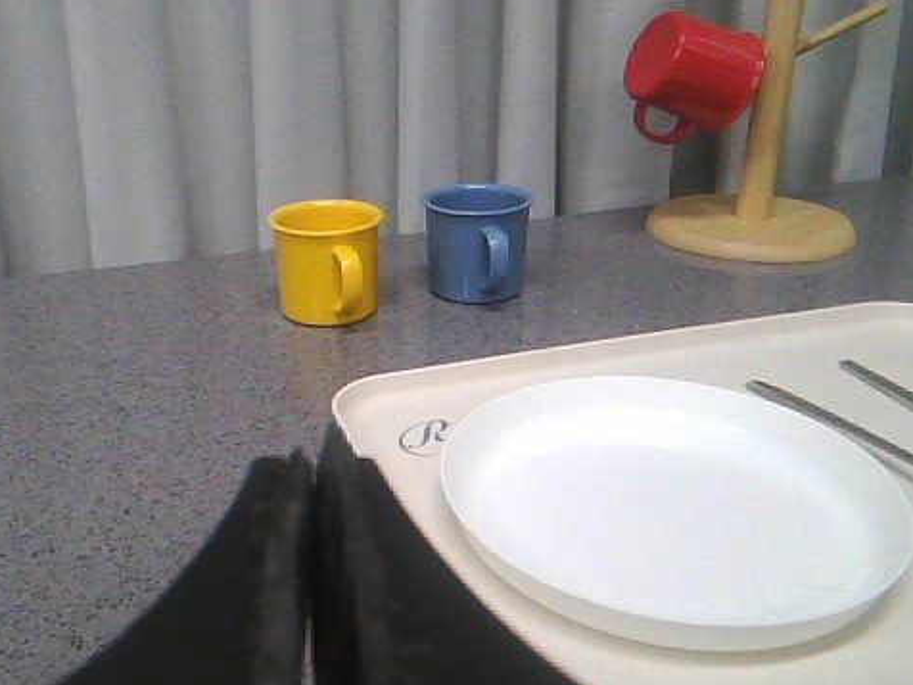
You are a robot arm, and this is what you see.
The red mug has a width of 0.094 meters.
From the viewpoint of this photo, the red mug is 0.682 meters away.
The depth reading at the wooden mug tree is 0.752 meters.
